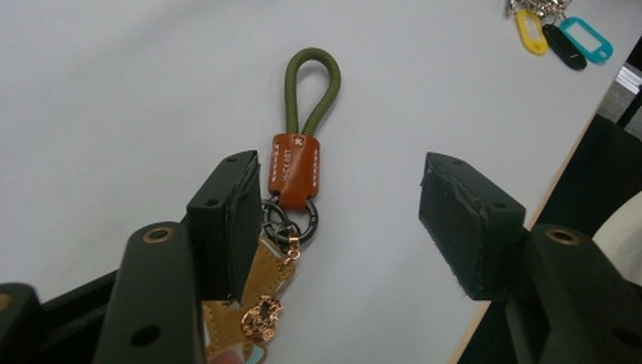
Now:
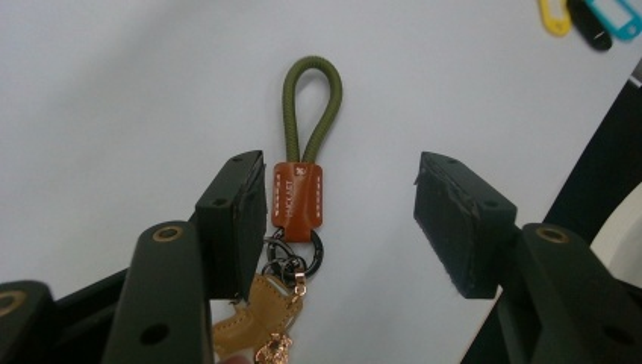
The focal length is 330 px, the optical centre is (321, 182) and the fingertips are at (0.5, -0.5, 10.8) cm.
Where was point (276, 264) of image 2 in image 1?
[270, 227]
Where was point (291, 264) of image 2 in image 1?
[285, 230]
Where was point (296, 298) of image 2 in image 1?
[288, 259]
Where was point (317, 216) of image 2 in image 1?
[313, 185]
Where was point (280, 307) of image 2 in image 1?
[272, 268]
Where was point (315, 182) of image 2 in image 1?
[313, 155]
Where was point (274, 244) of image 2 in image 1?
[270, 208]
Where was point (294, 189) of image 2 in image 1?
[292, 157]
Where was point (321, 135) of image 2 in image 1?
[320, 114]
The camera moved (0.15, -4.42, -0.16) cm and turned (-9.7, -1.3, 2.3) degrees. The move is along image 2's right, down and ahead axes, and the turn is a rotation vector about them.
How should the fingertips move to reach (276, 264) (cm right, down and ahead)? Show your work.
Match in image 1: (270, 227)
Lens distortion: small
Corrected for the turn = (270, 227) rotated by (9.7, 1.3, -2.3) degrees = (279, 173)
Shift in y = 173 - 264 = -91 px
Pixels from centre = 173 - 182 = -9 px
Depth = (focal length * move down - pixels from centre * move ahead) / shift = (330 * (-4.42) - (-9) * (-0.16)) / (-91) = (-1458.6 - 1.44) / (-91) = -1460.04 / (-91) = 16.0 cm
Right of the camera = (x - centre x) * depth / focal length = (276 - 321) * 16.0 / 330 = -2.2 cm
Down from the camera = (y - centre y) * depth / focal length = (264 - 182) * 16.0 / 330 = 4.0 cm
Offset = (right, down, depth) - fingertips = (-2.2, 4.0, 16.0) - (0.5, -0.5, 10.8) = (-2.7, 4.5, 5.2) cm
Between the fingers? no
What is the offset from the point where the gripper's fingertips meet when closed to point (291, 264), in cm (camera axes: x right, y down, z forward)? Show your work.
Match in image 1: (285, 230)
Lens distortion: small
Corrected for the turn = (285, 230) rotated by (9.7, 1.3, -2.3) degrees = (294, 175)
Shift in y = 175 - 264 = -89 px
Pixels from centre = 175 - 182 = -7 px
Depth = (focal length * move down - pixels from centre * move ahead) / shift = (330 * (-4.42) - (-7) * (-0.16)) / (-89) = (-1458.6 - 1.12) / (-89) = -1459.72 / (-89) = 16.4 cm
Right of the camera = (x - centre x) * depth / focal length = (291 - 321) * 16.4 / 330 = -1.5 cm
Down from the camera = (y - centre y) * depth / focal length = (264 - 182) * 16.4 / 330 = 4.1 cm
Offset = (right, down, depth) - fingertips = (-1.5, 4.1, 16.4) - (0.5, -0.5, 10.8) = (-2.0, 4.6, 5.6) cm
Between the fingers? no
